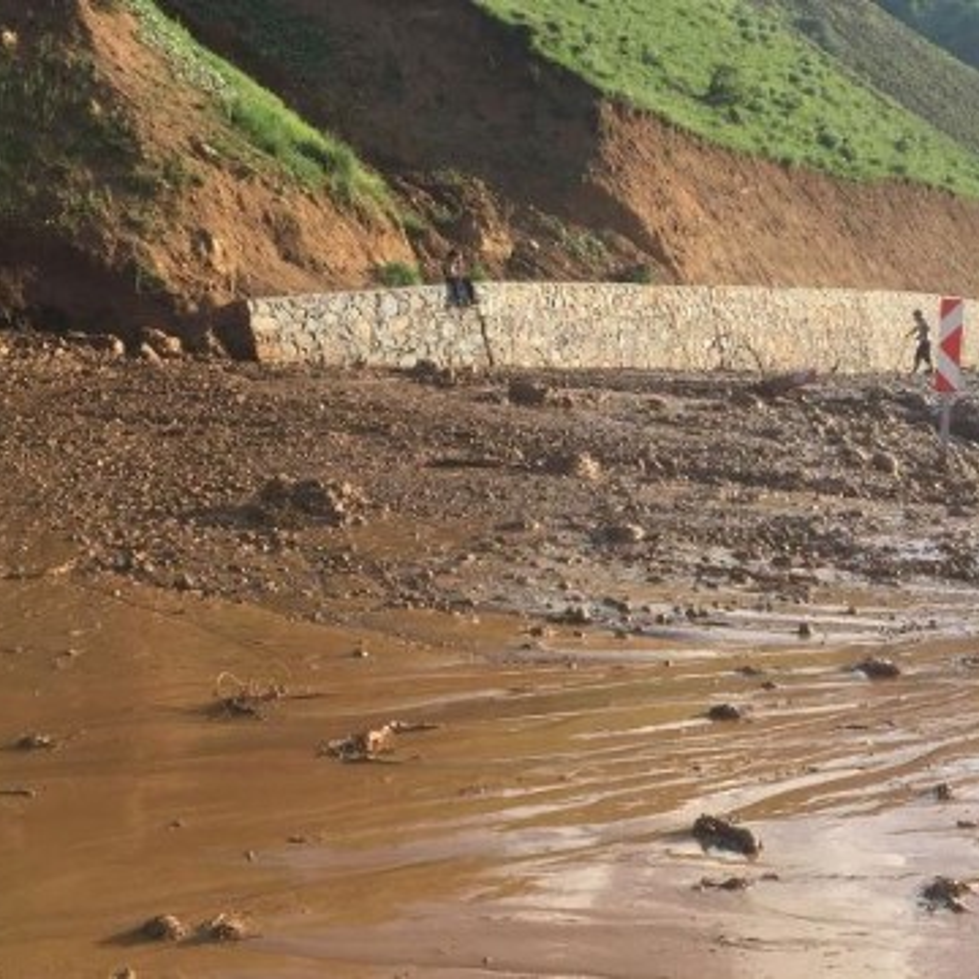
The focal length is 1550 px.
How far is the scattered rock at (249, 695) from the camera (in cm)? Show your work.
Endpoints: (215, 680), (288, 694)
Real size ≈ 33.3 cm
Size in pixels = sqrt((288 - 215)^2 + (694 - 680)^2) = 74 px
Distance = focal length * real size / size in pixels = 1550 * 33.3 / 74 = 697.5 cm
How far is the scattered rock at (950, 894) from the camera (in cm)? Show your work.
Endpoints: (922, 885), (974, 893)
Real size ≈ 18.3 cm
Size in pixels = sqrt((974 - 922)^2 + (893 - 885)^2) = 53 px
Distance = focal length * real size / size in pixels = 1550 * 18.3 / 53 = 535.2 cm
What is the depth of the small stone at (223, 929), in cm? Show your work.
Endpoints: (196, 934), (249, 929)
Real size ≈ 16.2 cm
Size in pixels = sqrt((249 - 196)^2 + (934 - 929)^2) = 53 px
Distance = focal length * real size / size in pixels = 1550 * 16.2 / 53 = 473.8 cm
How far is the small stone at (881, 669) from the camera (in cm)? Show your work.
Endpoints: (853, 668), (901, 668)
Real size ≈ 25.8 cm
Size in pixels = 901 - 853 = 48 px
Distance = focal length * real size / size in pixels = 1550 * 25.8 / 48 = 833.1 cm
